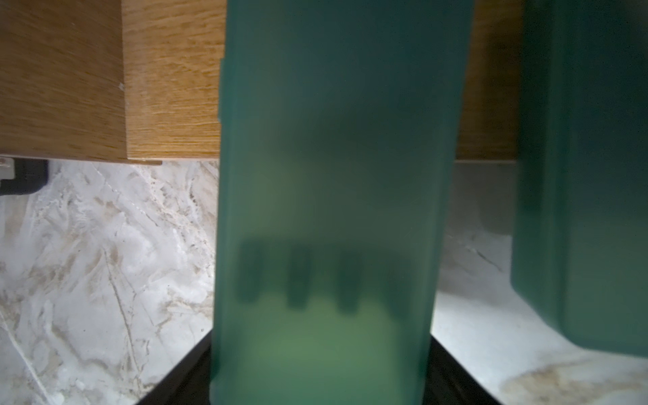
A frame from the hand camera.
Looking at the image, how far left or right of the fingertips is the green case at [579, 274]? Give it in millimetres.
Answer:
75 millimeters right
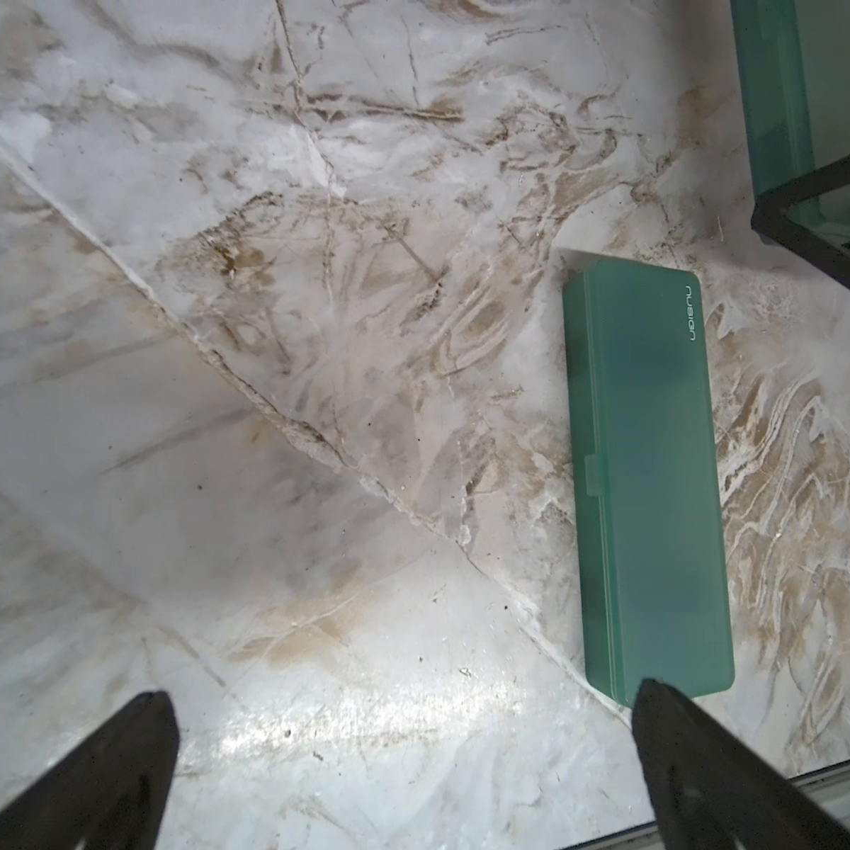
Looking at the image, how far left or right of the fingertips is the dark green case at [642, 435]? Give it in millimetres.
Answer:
111 millimeters right
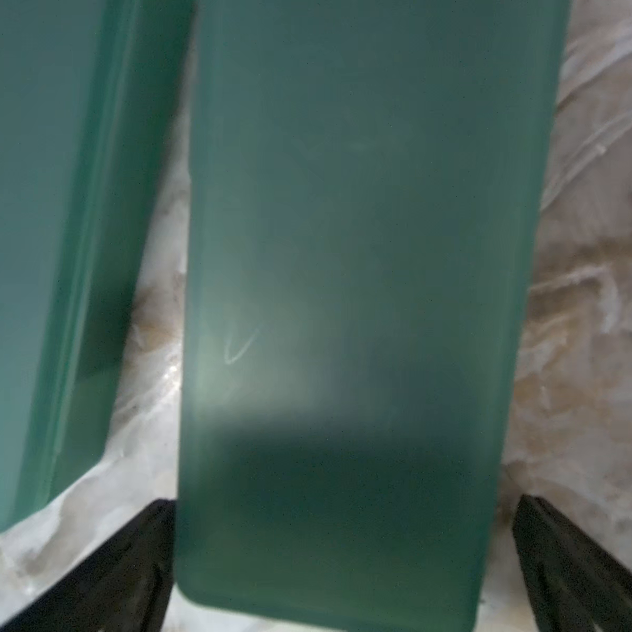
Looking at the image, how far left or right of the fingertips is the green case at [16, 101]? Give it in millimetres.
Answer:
68 millimeters left
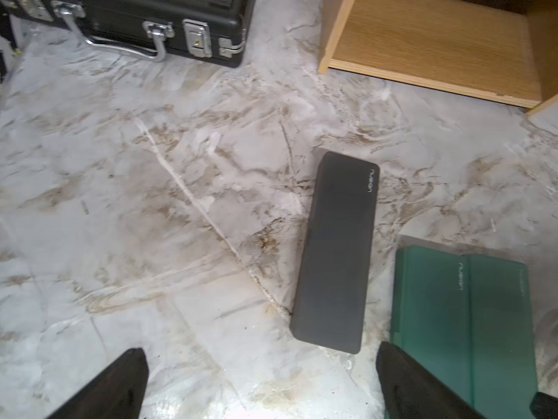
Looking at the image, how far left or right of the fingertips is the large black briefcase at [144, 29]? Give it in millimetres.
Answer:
138 millimeters left
